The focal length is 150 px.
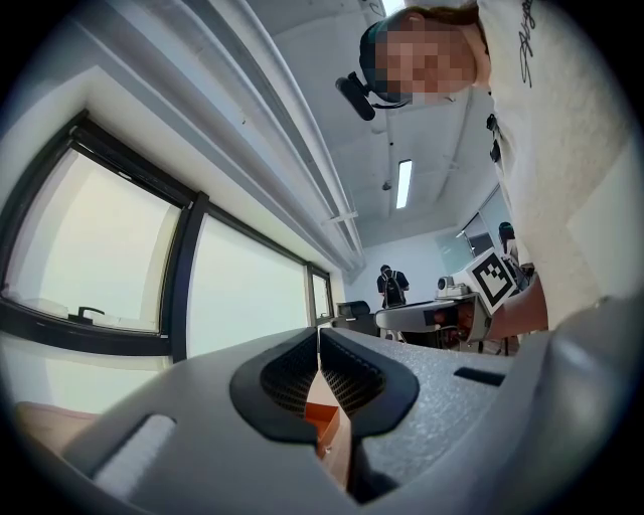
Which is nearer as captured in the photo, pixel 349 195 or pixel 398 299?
pixel 398 299

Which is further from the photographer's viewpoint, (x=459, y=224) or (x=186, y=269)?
(x=459, y=224)

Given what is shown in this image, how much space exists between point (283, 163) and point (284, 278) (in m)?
1.197

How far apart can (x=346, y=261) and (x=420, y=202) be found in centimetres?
282.4

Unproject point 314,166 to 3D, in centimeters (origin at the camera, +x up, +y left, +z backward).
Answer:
(142.9, 11.3, -225.8)

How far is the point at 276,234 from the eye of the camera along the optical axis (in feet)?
4.748

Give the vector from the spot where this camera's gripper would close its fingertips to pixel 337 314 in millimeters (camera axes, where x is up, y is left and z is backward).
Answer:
(-572, -159, -1394)

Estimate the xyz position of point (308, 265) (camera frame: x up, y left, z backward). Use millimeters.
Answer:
(-165, 199, -2295)

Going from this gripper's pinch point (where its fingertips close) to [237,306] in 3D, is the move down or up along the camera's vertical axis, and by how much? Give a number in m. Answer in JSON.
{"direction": "down", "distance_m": 0.335}

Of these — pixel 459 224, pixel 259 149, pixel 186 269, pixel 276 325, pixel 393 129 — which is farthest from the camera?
pixel 459 224

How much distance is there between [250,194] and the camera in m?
0.910

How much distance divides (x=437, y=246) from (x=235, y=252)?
4.266m

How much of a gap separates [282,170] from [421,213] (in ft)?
13.739

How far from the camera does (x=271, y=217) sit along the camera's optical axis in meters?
1.170

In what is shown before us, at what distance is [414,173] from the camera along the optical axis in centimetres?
280.9

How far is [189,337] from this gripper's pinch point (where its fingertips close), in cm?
99.1

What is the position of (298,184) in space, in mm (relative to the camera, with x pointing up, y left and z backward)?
(559, 185, -1143)

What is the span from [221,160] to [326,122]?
1.778m

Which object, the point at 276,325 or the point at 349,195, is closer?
the point at 276,325

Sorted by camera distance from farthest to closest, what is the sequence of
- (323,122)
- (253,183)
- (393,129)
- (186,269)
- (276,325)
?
(393,129), (323,122), (276,325), (253,183), (186,269)

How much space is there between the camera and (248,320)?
1063 millimetres

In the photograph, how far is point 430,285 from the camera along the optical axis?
311.5cm

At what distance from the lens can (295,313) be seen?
1.724 meters

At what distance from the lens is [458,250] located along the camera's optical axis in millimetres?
3070

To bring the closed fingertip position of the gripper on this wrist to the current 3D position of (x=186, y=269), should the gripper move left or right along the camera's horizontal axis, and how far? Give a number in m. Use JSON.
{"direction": "left", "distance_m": 0.716}

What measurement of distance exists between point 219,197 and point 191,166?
292 millimetres

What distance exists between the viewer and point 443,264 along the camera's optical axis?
313.6 cm
